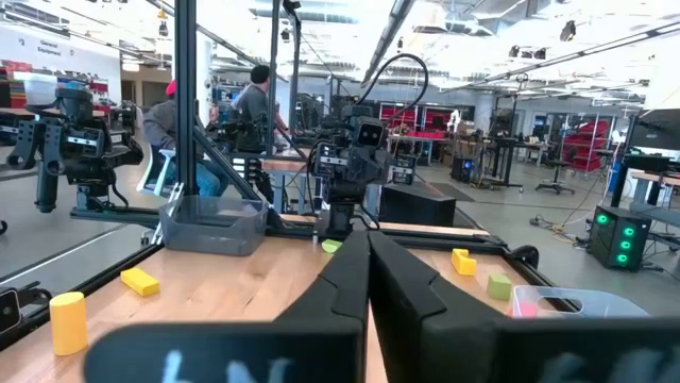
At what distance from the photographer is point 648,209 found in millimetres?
3402

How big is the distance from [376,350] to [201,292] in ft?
0.94

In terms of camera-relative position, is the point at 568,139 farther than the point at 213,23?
Yes

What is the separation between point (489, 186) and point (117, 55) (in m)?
5.78

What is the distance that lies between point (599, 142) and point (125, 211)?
6178 millimetres

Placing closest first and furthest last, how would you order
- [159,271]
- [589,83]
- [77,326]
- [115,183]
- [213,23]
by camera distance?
[77,326] → [159,271] → [115,183] → [213,23] → [589,83]

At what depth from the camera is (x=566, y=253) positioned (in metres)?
3.47

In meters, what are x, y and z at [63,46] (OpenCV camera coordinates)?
(-3.312, -1.722, 4.029)

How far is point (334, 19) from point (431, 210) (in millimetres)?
3516

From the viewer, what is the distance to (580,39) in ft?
15.60

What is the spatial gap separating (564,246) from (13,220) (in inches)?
218.68

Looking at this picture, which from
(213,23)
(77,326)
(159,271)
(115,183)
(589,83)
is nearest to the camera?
(77,326)

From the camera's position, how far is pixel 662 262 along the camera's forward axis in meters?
3.34

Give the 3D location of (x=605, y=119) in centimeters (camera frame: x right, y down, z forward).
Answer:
(393.5, -105.8, 503.4)

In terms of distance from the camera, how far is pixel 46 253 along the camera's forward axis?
8.423 feet

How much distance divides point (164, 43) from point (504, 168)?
535.0 cm

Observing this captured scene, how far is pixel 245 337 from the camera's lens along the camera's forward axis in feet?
0.11

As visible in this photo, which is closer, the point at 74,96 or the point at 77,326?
the point at 77,326

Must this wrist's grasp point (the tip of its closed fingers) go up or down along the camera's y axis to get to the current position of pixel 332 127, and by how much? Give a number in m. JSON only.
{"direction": "up", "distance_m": 0.147}

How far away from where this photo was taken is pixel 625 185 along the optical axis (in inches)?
153.16

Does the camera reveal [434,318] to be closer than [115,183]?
Yes

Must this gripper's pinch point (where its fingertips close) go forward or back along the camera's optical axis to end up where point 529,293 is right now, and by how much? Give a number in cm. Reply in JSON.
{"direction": "forward", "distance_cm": 33.8}

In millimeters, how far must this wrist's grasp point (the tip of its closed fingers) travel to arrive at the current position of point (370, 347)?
366

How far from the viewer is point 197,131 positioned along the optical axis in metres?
0.82

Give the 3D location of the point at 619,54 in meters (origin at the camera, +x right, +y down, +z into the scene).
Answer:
(3.931, -1.914, 4.759)

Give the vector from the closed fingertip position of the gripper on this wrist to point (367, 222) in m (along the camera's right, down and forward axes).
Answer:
(0.054, 0.060, 0.732)

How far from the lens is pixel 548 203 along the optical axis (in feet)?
16.18
